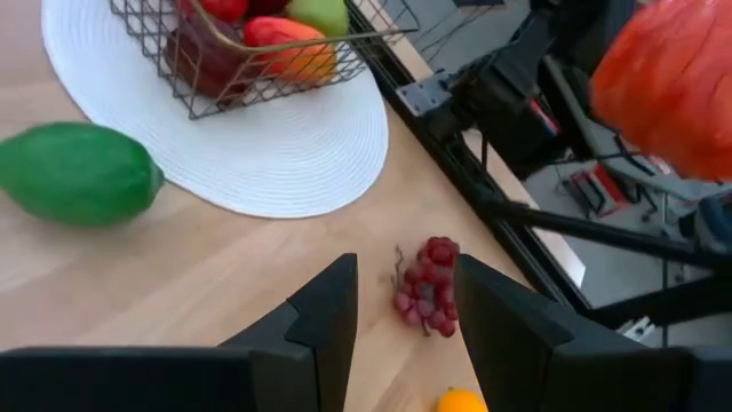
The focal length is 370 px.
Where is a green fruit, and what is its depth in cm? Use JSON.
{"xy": [82, 177], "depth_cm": 22.2}
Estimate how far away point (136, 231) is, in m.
0.28
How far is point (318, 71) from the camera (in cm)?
41.0
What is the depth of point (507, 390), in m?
0.07
